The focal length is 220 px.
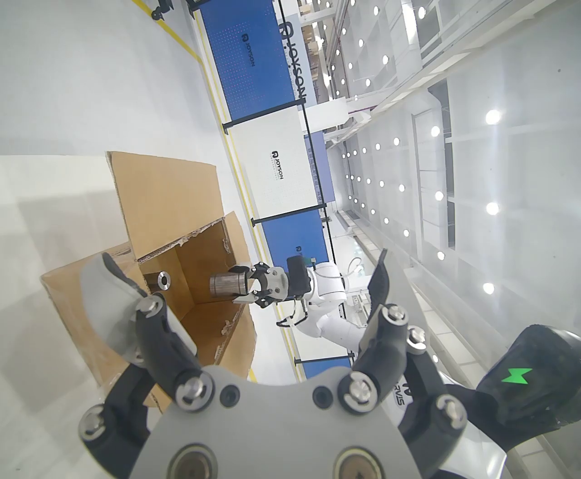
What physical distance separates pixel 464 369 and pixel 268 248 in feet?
16.190

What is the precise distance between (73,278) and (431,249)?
7096 millimetres

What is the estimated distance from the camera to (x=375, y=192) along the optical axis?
757.2 centimetres

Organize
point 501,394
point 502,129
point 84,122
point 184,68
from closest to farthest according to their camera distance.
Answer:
point 501,394
point 84,122
point 184,68
point 502,129

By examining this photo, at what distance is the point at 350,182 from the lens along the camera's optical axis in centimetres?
776.5

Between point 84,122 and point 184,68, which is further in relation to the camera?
point 184,68

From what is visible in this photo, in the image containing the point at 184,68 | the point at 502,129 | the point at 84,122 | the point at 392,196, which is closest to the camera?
the point at 84,122

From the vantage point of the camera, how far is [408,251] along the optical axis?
6623mm

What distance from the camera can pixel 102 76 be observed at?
113.7cm

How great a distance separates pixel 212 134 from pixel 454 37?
4.924 meters

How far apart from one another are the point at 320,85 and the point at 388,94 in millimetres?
2116

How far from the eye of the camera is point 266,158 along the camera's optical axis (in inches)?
118.13

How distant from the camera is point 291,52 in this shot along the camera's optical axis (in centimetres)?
260.7

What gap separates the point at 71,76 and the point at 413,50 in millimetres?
6264

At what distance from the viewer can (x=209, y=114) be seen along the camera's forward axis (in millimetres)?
2602

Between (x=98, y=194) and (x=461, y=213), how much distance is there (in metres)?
6.183

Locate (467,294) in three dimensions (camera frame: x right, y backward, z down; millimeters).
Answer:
(4454, -4871, 1187)

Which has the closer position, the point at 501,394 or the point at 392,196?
the point at 501,394

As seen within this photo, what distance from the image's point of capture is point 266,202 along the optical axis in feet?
10.449

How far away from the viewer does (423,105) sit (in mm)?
5027

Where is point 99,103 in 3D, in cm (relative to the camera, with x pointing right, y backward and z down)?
(-96.0, -109.3, -75.3)

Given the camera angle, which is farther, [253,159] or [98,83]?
[253,159]

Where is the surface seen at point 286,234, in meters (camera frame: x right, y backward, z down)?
(0.136, -3.328, -0.140)
